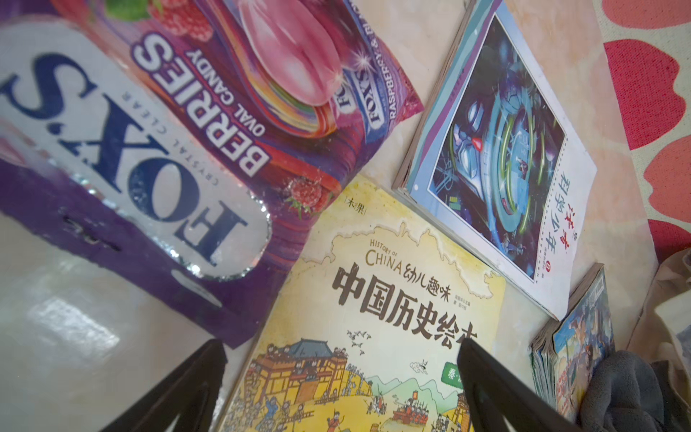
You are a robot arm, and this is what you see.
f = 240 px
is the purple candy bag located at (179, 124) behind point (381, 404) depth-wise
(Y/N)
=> N
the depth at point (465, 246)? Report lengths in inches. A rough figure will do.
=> 8
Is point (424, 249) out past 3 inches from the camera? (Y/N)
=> Y
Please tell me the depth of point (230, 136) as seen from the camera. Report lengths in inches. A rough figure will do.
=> 4
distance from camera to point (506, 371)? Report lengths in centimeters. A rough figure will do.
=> 8
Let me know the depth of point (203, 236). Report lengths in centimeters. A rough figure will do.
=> 9
